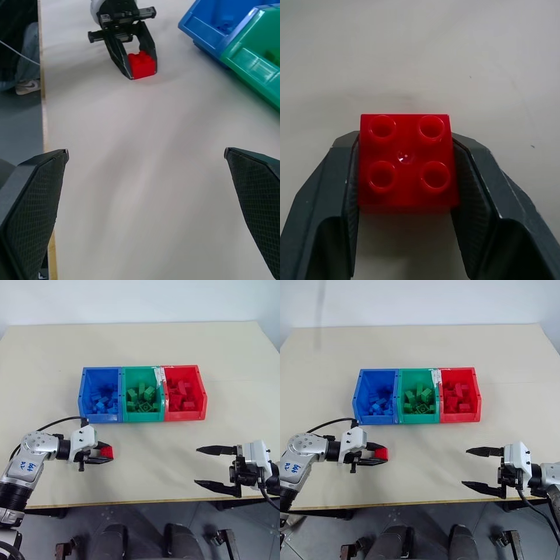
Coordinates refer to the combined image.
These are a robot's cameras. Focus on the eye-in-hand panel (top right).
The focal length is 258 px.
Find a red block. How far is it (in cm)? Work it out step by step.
Position in the image: (407, 162)
Endpoints: (408, 114), (408, 212)
Apparent span = 212 - 114 = 98 px
Physical span: about 3.3 cm
Depth = focal length * physical span / apparent span = 258 * 3.3 / 98 = 8.7 cm
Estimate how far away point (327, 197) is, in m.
0.064
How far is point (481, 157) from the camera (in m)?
0.075
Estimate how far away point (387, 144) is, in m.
0.087
